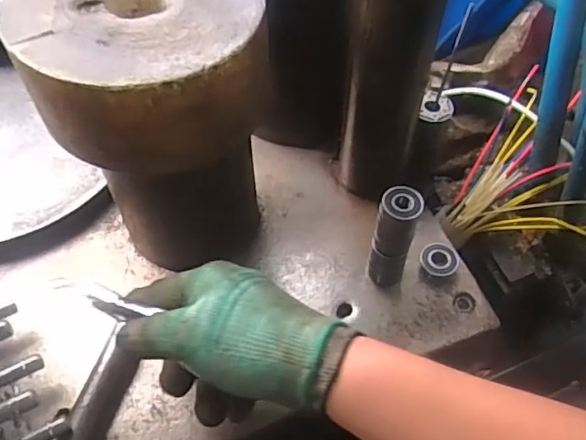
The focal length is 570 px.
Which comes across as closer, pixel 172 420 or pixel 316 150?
pixel 172 420

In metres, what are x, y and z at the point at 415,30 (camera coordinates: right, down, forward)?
(0.087, -0.131, 0.406)

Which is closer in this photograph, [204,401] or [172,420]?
[204,401]

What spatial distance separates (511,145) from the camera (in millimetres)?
602

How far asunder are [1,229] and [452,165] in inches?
19.29

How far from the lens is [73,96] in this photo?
0.318m

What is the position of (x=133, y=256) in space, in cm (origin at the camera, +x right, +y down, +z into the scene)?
(-13.5, 3.3, 50.4)

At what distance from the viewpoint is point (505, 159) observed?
59.8 cm

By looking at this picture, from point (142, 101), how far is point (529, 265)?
453mm

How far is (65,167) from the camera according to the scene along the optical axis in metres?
0.538

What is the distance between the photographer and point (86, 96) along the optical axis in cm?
31.5

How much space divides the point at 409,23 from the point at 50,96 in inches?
9.18

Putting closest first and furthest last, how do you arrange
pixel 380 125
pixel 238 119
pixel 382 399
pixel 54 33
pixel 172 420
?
pixel 382 399 < pixel 54 33 < pixel 238 119 < pixel 172 420 < pixel 380 125

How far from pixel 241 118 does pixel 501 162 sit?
1.126ft

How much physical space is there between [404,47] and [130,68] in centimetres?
19.7

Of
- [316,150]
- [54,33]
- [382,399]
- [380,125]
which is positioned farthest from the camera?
[316,150]

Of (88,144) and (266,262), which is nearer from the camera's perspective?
(88,144)

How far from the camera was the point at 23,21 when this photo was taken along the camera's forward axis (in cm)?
33.7

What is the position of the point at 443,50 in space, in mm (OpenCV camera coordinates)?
(190, -210, 720)

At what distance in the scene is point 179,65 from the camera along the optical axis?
1.035ft

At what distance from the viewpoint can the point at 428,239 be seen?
0.517 metres

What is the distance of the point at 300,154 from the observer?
57.5 cm

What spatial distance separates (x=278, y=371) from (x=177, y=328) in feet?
0.206
